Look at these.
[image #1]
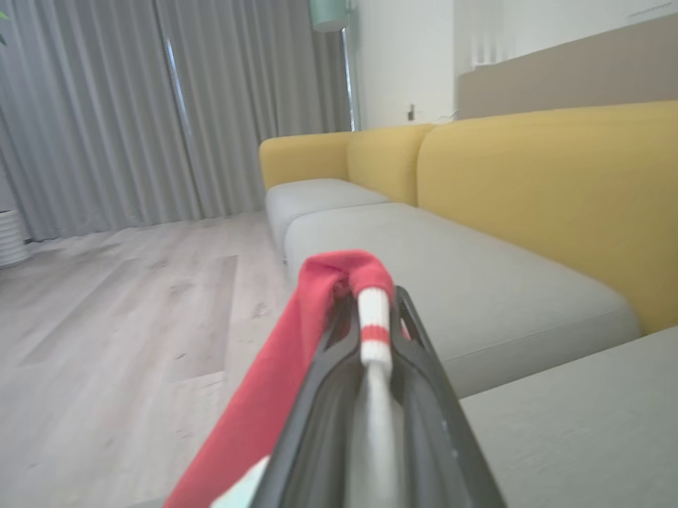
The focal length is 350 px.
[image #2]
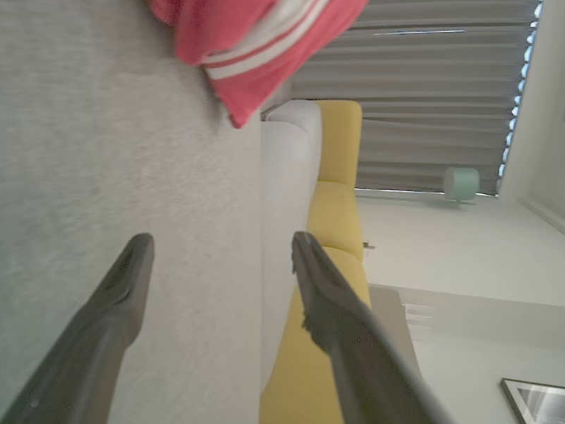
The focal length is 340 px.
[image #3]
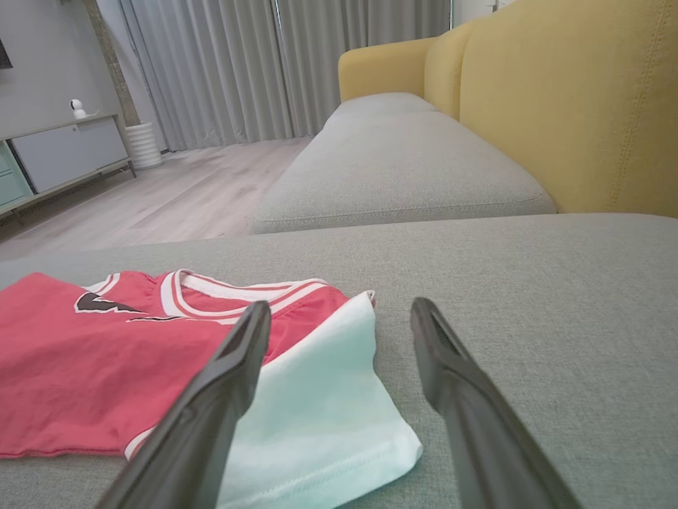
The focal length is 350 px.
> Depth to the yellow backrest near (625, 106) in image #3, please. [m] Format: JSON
{"value_m": 0.47}
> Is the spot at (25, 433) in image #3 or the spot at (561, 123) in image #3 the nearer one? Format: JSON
{"value": "spot at (25, 433) in image #3"}
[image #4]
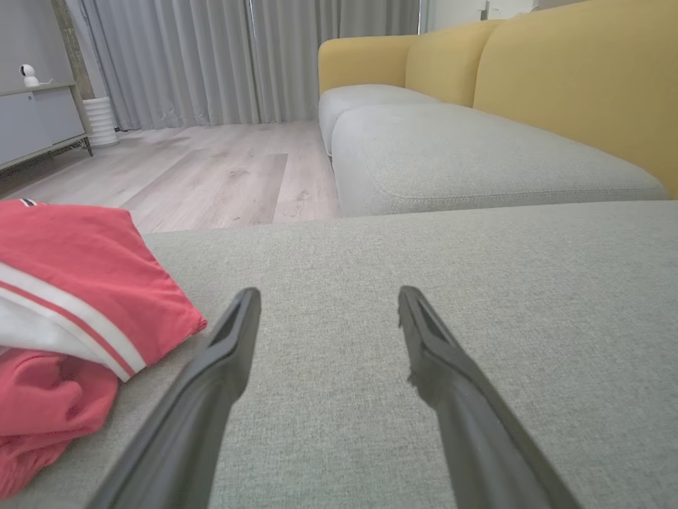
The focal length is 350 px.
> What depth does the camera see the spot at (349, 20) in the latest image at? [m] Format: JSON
{"value_m": 3.17}
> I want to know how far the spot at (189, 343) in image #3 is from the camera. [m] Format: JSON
{"value_m": 0.22}
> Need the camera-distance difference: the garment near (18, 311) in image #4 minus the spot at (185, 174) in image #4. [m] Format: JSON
{"value_m": -1.79}
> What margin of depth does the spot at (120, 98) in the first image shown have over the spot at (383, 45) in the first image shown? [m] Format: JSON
{"value_m": 0.64}
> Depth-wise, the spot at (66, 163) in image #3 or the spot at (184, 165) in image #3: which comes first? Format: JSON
{"value": "spot at (66, 163) in image #3"}
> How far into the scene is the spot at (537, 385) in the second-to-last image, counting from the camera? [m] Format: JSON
{"value_m": 0.19}
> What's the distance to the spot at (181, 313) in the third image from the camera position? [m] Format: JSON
{"value_m": 0.28}
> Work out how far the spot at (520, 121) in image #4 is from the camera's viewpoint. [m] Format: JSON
{"value_m": 1.17}
